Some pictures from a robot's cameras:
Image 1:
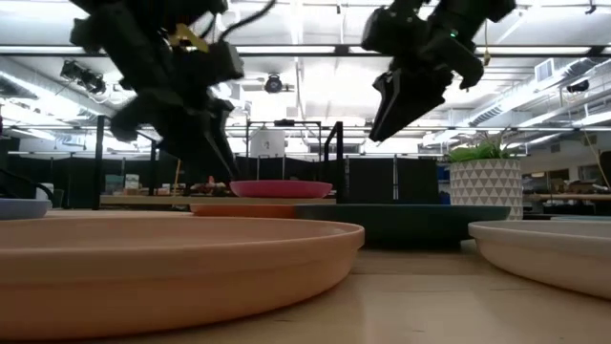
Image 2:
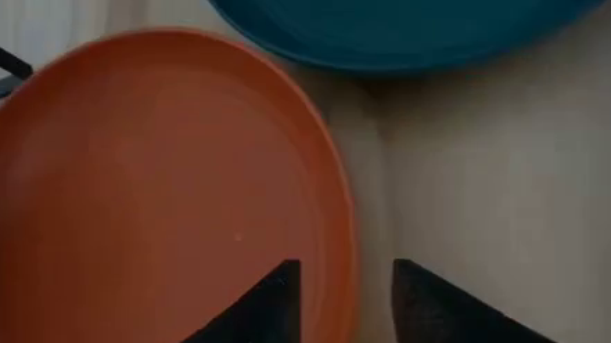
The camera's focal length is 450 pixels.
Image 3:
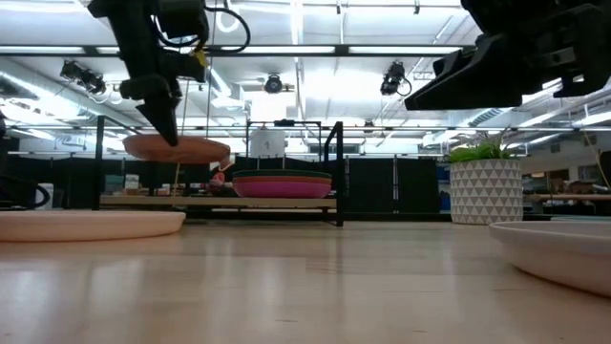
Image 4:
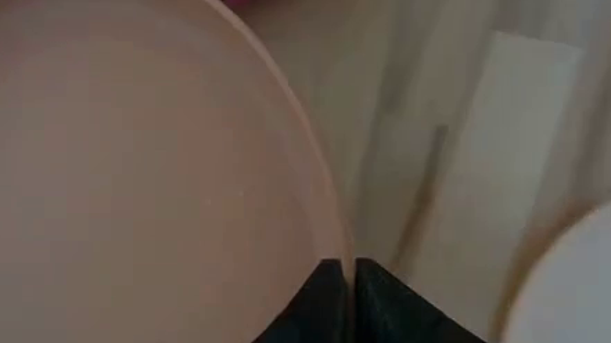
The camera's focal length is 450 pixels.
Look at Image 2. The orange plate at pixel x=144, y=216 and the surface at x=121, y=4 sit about 4.8 inches from each other.
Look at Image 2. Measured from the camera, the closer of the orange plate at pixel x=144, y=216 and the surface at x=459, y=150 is the surface at x=459, y=150.
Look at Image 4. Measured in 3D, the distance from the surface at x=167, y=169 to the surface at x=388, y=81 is 5.2 inches.
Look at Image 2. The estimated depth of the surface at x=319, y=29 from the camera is 7.7 inches.
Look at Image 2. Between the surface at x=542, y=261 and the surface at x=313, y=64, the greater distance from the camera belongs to the surface at x=313, y=64.
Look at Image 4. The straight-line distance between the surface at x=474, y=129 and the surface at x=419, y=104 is 1.2 inches.
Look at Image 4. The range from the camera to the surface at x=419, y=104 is 8.9 inches.
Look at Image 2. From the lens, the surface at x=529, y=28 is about 6.1 inches away.
